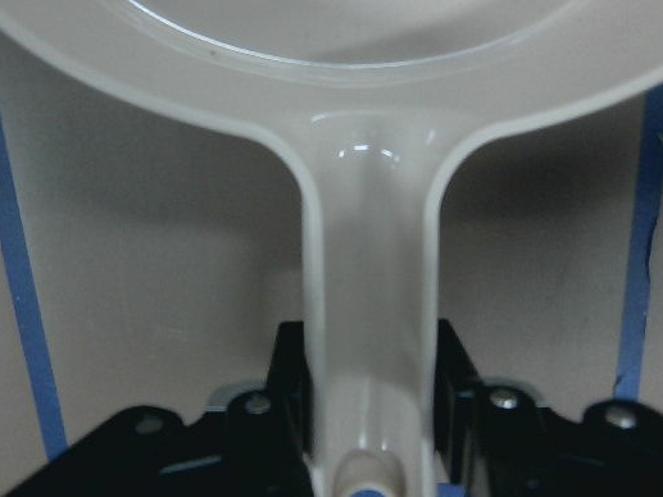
Pick the farther one: the spot at pixel (140, 162) or the spot at pixel (416, 237). The spot at pixel (140, 162)
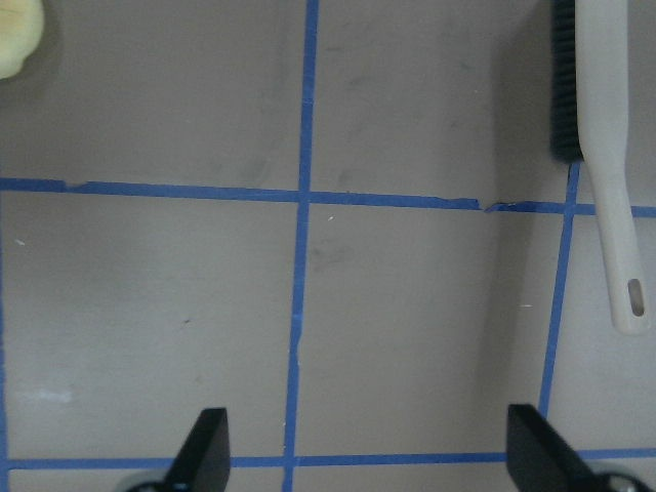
Pick the farther one: the spot at pixel (565, 473) or the spot at pixel (315, 116). The spot at pixel (315, 116)
